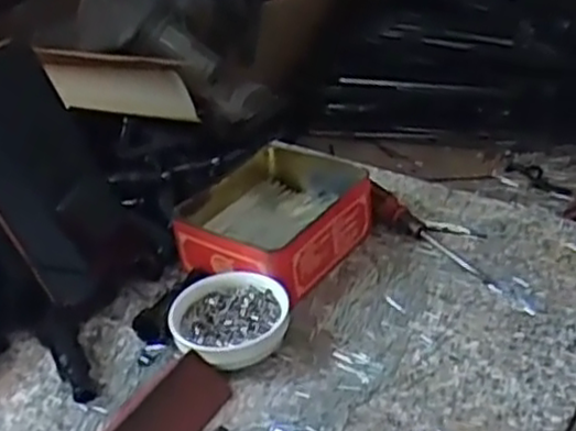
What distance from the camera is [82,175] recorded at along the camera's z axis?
55.4cm

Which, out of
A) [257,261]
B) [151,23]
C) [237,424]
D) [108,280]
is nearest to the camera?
[237,424]

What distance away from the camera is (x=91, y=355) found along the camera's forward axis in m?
0.506

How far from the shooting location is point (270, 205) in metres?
0.633

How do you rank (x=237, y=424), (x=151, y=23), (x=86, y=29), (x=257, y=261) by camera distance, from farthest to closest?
(x=151, y=23), (x=86, y=29), (x=257, y=261), (x=237, y=424)

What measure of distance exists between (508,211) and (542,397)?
193 mm

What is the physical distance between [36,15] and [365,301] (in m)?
0.392

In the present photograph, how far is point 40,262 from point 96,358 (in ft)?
0.322

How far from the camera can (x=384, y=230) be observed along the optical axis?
0.588 m

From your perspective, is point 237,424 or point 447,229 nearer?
point 237,424

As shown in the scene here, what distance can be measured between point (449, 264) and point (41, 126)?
0.295 metres

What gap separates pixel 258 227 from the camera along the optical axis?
23.34 inches

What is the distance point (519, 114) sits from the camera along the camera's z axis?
71.7 cm

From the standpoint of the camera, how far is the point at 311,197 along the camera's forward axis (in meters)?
0.623

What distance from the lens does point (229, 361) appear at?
0.463 m

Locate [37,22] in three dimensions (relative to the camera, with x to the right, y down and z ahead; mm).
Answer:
(-217, -168, 693)

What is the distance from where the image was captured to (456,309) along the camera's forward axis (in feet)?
1.657

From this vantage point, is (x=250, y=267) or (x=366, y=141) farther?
(x=366, y=141)

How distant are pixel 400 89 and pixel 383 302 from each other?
334 millimetres

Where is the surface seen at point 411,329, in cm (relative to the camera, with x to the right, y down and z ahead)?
(7.9, 7.3, 49.4)

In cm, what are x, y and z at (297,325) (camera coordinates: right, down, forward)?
(0.7, 7.2, 50.5)

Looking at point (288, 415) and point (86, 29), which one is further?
point (86, 29)

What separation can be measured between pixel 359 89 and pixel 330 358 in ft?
1.303
